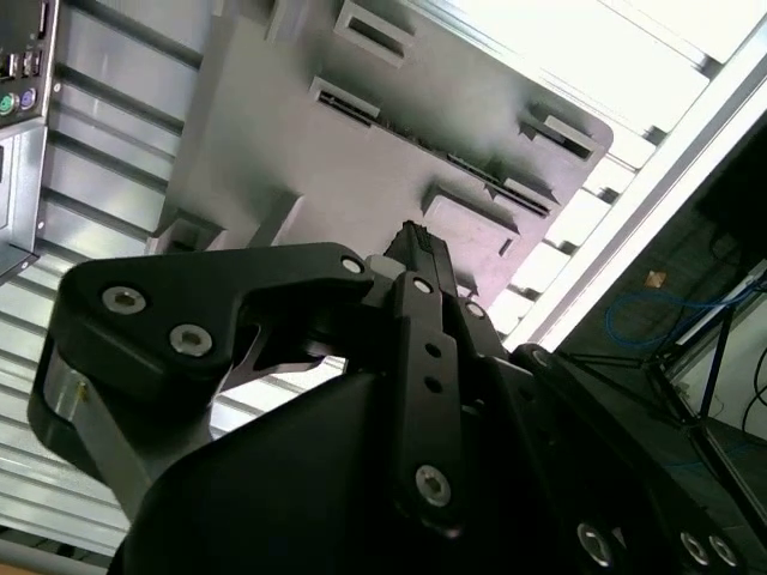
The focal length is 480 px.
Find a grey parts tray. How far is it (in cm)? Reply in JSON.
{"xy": [342, 108], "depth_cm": 23.5}
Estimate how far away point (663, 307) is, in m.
1.282
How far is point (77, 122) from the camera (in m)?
0.275
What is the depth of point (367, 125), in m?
0.238
